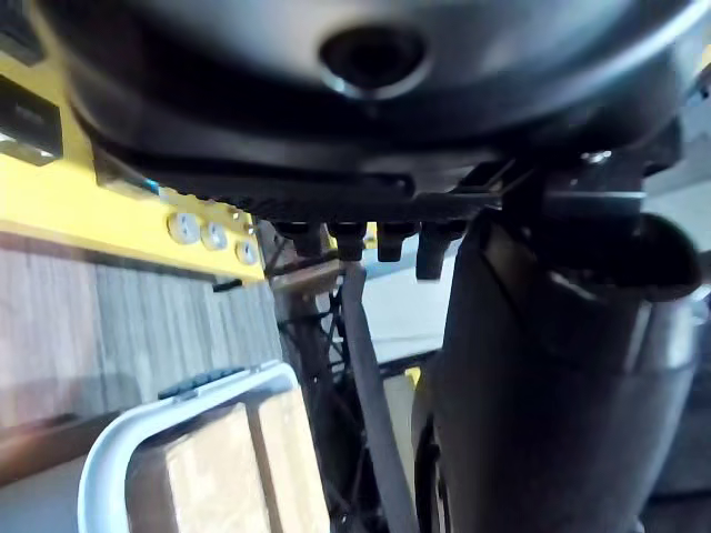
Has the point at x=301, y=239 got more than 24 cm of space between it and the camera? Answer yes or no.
No.
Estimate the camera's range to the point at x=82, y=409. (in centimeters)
78.7 cm.
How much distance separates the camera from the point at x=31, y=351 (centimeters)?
71.9 cm.
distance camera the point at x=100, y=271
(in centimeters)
93.5 cm.
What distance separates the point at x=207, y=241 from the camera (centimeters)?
104.0 cm.
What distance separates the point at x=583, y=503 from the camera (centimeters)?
6.7 cm.
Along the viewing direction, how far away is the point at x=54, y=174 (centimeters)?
65.0 cm.
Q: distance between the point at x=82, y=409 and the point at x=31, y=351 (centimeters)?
17.5 cm.
